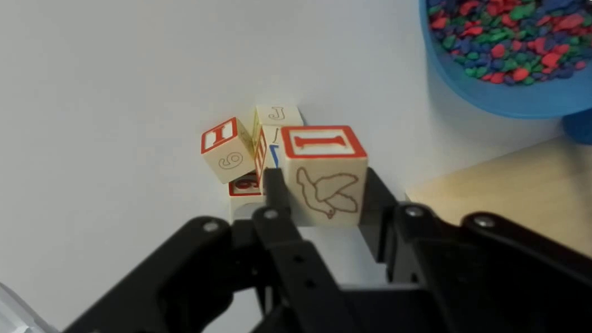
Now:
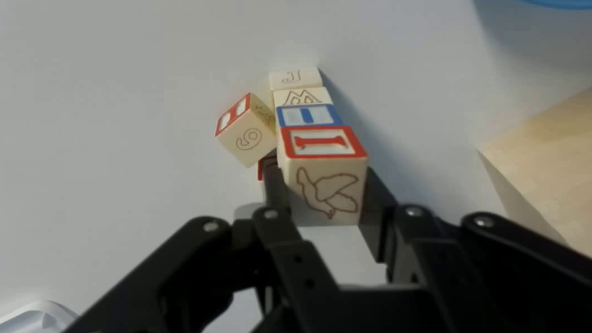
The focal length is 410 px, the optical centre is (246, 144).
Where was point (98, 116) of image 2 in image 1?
[88, 113]
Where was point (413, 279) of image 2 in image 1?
on the gripper
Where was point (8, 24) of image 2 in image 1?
[17, 13]
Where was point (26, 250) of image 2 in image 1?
out of view
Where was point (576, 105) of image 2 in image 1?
[481, 171]
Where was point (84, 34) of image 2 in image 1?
[93, 38]
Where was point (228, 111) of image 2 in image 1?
[212, 130]
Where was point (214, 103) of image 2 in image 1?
[201, 121]
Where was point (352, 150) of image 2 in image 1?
moved
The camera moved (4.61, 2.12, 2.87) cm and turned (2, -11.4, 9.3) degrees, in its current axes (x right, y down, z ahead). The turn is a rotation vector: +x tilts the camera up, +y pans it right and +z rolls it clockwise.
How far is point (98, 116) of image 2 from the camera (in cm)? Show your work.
Same point in image 1: (88, 113)
Lens distortion: small
Without the rotation = (88, 113) rotated by (-2, 11.4, -9.3) degrees = (174, 147)
Disparity in x = 174 − 98 = 76 px
Pixels from centre = 174 − 246 = -72 px
Depth = (focal length × move right − pixels from centre × move ahead) / disparity = (410 × 4.61 − (-72) × 2.87) / 76 = (1890.1 − (-206.64)) / 76 = 2096.74 / 76 = 27.6 cm
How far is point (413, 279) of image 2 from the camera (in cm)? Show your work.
Same point in image 1: it moves with the camera, so can't triangulate
Depth by eye ≈ 10.4 cm
